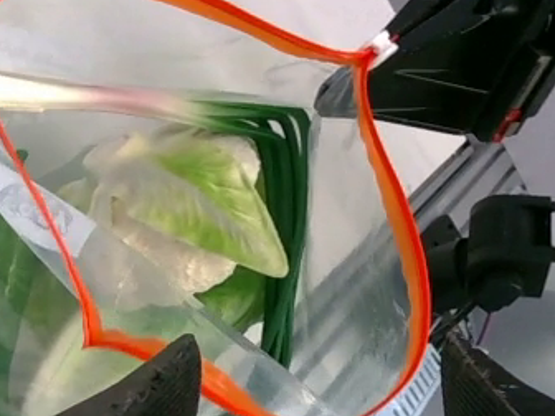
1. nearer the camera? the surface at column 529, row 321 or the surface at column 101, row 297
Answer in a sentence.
It looks like the surface at column 101, row 297 is nearer.
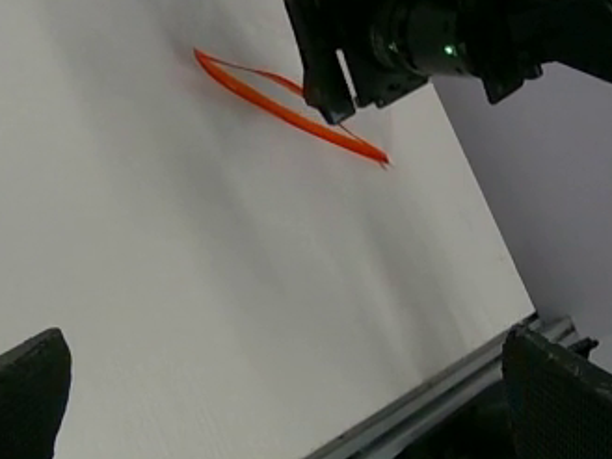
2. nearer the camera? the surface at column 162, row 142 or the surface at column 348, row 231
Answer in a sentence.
It looks like the surface at column 162, row 142 is nearer.
